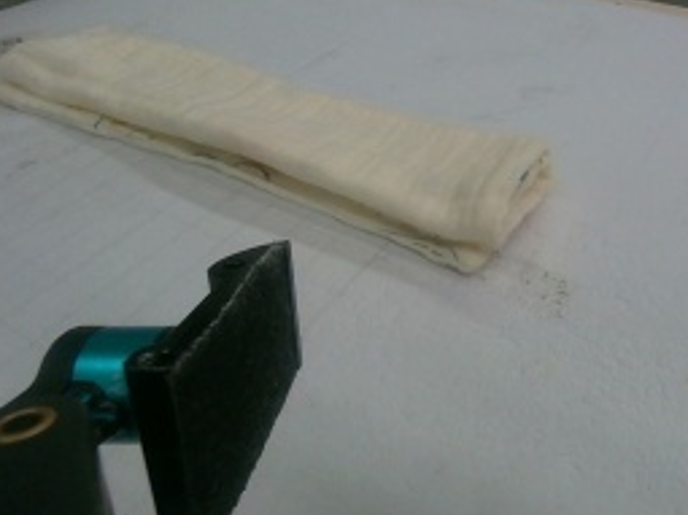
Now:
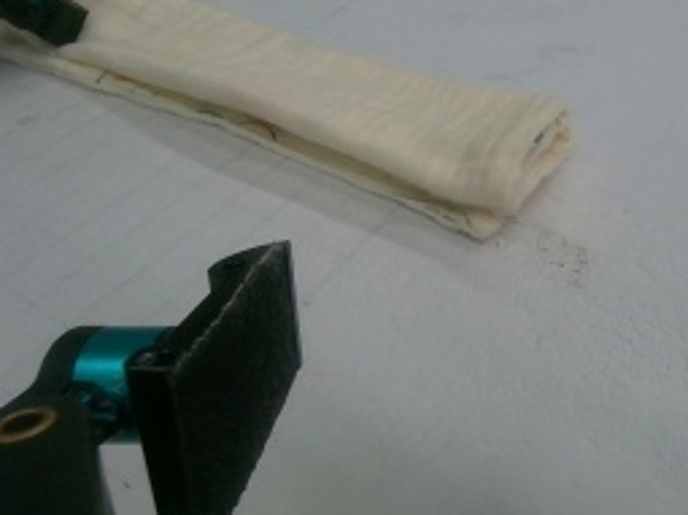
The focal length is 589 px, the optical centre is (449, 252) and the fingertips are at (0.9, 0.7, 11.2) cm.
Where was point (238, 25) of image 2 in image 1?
[231, 70]
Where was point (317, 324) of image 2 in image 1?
[311, 358]
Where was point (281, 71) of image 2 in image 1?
[276, 115]
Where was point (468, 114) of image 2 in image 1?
[455, 154]
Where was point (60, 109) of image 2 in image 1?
[59, 152]
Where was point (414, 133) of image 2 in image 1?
[406, 174]
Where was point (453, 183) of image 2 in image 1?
[446, 221]
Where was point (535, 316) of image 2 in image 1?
[519, 346]
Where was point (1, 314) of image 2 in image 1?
[3, 352]
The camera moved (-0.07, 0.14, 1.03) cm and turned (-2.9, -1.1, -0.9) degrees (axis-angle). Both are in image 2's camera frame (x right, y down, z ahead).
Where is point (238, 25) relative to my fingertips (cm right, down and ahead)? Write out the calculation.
In image 1: (231, 70)
Lens distortion: small
Corrected for the turn = (231, 70) rotated by (2.9, 1.1, 0.9) degrees = (243, 35)
Shift in y = 35 - 25 = 10 px
Pixels from centre = 35 - 252 = -217 px
Depth = (focal length * move down - pixels from centre * move ahead) / shift = (589 * 0.14 - (-217) * 1.03) / 10 = (82.46 - (-223.51)) / 10 = 305.97 / 10 = 30.6 cm
Right of the camera = (x - centre x) * depth / focal length = (238 - 449) * 30.6 / 589 = -11.0 cm
Down from the camera = (y - centre y) * depth / focal length = (25 - 252) * 30.6 / 589 = -11.8 cm
Offset = (right, down, depth) - fingertips = (-11.0, -11.8, 30.6) - (0.9, 0.7, 11.2) = (-11.9, -12.5, 19.4) cm
Between the fingers? no
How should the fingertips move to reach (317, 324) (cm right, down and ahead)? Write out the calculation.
In image 1: (311, 358)
Lens distortion: small
Corrected for the turn = (311, 358) rotated by (2.9, 1.1, 0.9) degrees = (322, 325)
Shift in x = 322 - 317 = 5 px, too small to triangulate
Estimated depth ~ 18.9 cm
Right of the camera = (x - centre x) * depth / focal length = (317 - 449) * 18.9 / 589 = -4.2 cm
Down from the camera = (y - centre y) * depth / focal length = (324 - 252) * 18.9 / 589 = 2.3 cm
Offset = (right, down, depth) - fingertips = (-4.2, 2.3, 18.9) - (0.9, 0.7, 11.2) = (-5.1, 1.6, 7.7) cm
Between the fingers? no
